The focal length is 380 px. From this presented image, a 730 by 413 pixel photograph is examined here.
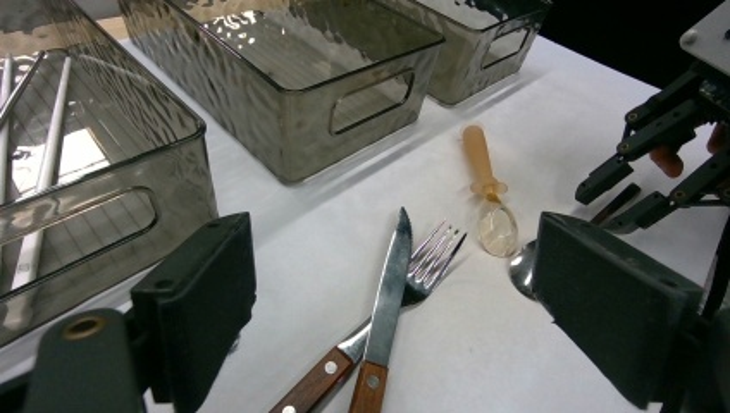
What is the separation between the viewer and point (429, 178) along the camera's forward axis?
0.964 ft

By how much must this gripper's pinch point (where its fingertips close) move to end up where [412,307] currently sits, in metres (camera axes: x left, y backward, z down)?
(-0.018, -0.103, 0.051)

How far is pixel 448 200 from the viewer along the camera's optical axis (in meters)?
0.280

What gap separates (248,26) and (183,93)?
144mm

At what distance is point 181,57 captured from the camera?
29.0 centimetres

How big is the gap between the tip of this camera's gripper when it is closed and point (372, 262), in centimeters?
12.3

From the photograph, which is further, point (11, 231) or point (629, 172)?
point (629, 172)

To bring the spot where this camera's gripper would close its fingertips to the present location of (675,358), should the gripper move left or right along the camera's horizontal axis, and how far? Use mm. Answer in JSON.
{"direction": "right", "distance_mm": 44}

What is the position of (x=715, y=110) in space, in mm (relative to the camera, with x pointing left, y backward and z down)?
(-220, -233, -60)

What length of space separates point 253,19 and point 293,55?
0.089 metres

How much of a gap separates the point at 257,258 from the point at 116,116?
0.171m

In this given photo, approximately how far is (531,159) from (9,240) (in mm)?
345

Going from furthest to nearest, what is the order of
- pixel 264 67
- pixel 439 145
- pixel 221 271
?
pixel 264 67 > pixel 439 145 > pixel 221 271

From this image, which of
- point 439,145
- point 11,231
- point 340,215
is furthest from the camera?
point 439,145

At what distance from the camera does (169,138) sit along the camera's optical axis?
226 mm

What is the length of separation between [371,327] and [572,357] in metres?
0.117

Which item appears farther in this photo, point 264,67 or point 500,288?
point 264,67

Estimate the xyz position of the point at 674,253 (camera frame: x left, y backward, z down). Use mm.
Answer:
(-233, -279, 35)

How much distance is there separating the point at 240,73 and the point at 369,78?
0.270 feet

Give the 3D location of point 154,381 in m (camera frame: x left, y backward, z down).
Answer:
(0.038, -0.067, 0.031)

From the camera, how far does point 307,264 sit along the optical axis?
226 millimetres

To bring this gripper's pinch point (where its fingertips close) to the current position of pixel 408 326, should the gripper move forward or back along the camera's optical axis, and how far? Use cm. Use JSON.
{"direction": "forward", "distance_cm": 9.5}

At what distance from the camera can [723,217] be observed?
319mm

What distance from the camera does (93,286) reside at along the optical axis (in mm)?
185

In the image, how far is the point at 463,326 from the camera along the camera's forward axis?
0.700 ft

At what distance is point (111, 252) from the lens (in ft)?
0.587

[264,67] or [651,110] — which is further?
[264,67]
